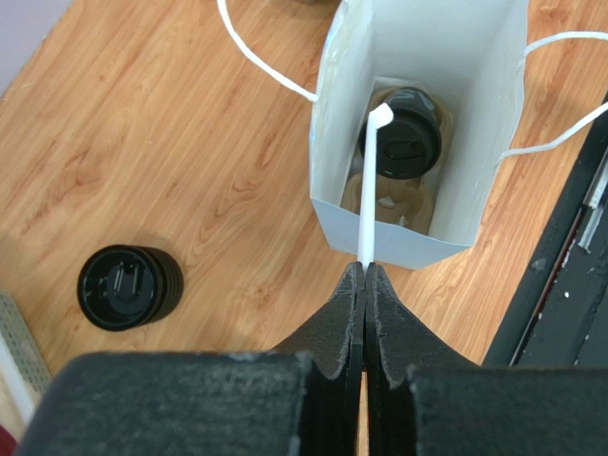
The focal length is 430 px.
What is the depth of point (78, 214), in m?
0.54
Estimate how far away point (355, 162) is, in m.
0.52
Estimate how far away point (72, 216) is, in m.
0.54
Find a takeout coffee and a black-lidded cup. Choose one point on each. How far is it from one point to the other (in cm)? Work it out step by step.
Takeout coffee: pixel (128, 287), depth ≈ 46.0 cm
Black-lidded cup: pixel (406, 138), depth ≈ 44.9 cm
Offset in the image plane ≈ 33.7 cm
Depth offset = 46.0 − 44.9 = 1.1 cm
Total distance = √(offset in the image plane² + depth offset²) = √(33.7² + 1.1²) = 33.7 cm
